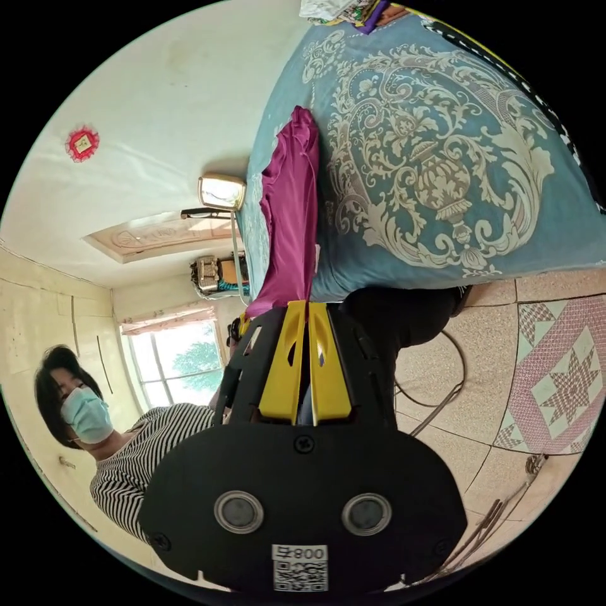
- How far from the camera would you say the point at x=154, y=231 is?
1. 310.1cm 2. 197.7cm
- 2
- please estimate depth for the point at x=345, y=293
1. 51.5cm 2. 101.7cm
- 1
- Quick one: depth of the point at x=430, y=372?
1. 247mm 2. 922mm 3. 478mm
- 2
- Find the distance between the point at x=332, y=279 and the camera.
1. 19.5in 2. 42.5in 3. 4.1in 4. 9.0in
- 1
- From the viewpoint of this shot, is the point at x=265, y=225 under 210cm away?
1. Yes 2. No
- 1
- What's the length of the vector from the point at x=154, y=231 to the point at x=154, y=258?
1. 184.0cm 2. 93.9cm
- 2
